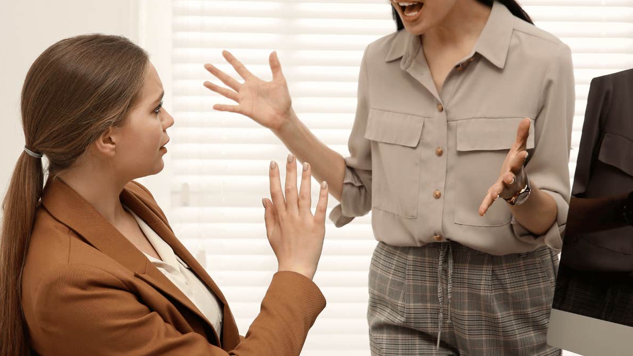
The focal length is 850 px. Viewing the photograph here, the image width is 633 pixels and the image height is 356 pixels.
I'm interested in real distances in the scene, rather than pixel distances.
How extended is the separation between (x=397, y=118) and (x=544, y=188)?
355 millimetres

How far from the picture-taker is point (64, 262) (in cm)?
123

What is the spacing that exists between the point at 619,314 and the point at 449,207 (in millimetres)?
503

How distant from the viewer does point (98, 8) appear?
9.59ft

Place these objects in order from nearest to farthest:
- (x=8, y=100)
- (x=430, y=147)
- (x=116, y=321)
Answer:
(x=116, y=321), (x=430, y=147), (x=8, y=100)

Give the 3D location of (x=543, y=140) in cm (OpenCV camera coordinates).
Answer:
(49, -8, 187)

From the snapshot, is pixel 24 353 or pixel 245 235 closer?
pixel 24 353

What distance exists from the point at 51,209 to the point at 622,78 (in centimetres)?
101

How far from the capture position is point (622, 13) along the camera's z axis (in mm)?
3325

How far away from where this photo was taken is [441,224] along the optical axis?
1843 mm

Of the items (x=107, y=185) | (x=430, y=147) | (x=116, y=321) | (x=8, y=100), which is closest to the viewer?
(x=116, y=321)

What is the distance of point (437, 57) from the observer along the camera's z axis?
1.99 metres

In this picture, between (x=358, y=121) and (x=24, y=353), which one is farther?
(x=358, y=121)

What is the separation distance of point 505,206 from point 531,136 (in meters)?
0.16

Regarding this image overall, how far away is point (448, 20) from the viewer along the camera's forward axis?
6.48ft

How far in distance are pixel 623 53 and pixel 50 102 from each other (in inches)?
100

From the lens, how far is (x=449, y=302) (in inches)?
72.3

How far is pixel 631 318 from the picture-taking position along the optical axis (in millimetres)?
1399

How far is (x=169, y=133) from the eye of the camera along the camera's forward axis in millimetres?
3004

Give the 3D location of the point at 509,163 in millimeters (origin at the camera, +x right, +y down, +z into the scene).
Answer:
(353, -26, 1595)

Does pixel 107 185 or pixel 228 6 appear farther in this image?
pixel 228 6

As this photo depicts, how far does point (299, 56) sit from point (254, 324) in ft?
6.21

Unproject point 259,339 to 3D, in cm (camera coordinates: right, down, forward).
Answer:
(-9, 25, 132)
